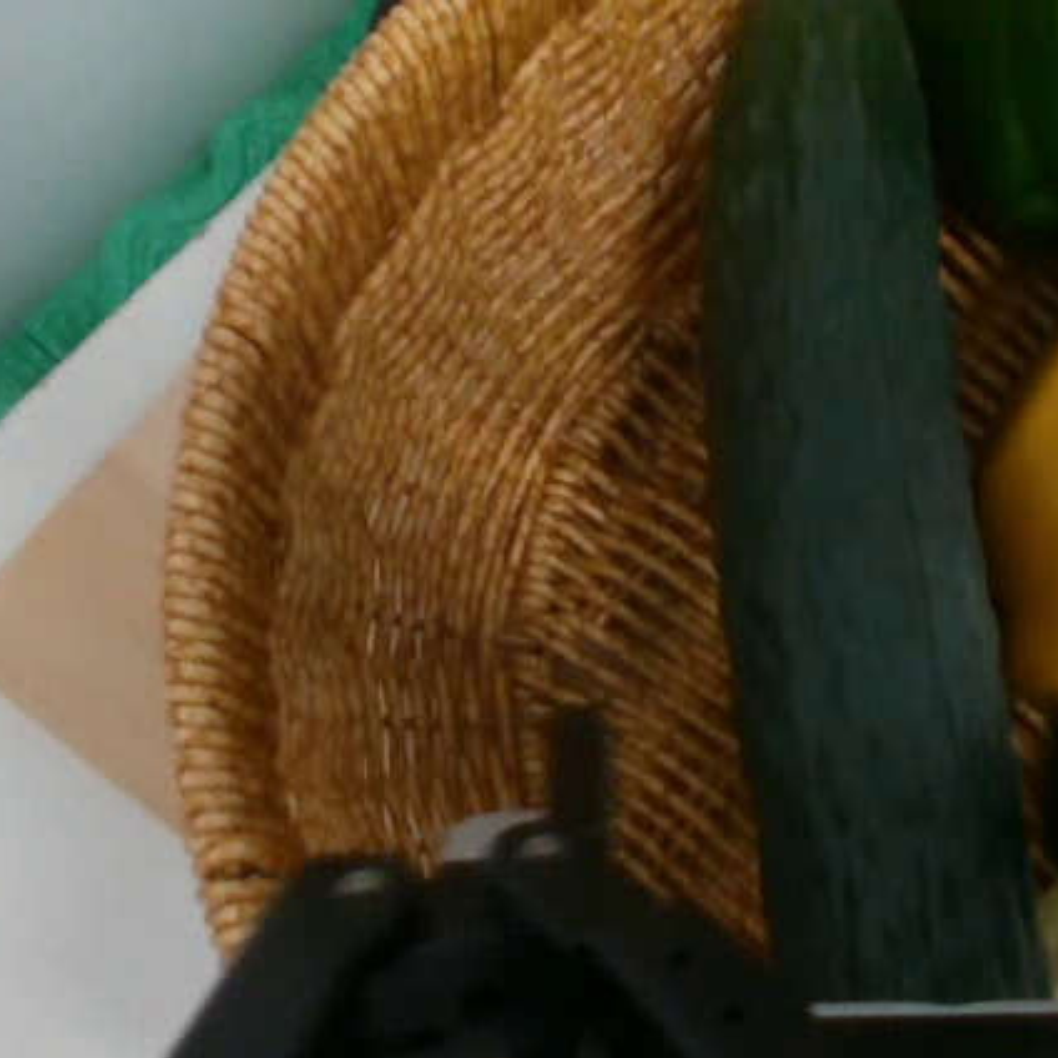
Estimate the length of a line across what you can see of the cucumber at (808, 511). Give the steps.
Real span ≈ 3.7 cm
Edges: (715, 525), (970, 488)
Span in the image = √((970 - 715)² + (525 - 488)²) = 258 px
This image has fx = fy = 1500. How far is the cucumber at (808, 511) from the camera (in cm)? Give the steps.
Distance from the camera = focal length · real span / span in the image = 1500 · 3.7 / 258 = 21.5 cm
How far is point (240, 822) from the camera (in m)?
0.190
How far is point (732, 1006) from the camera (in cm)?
10.9
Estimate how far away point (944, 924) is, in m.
0.190
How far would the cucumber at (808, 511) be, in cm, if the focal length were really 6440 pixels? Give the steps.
Distance from the camera = focal length · real span / span in the image = 6440 · 3.7 / 258 = 92.4 cm
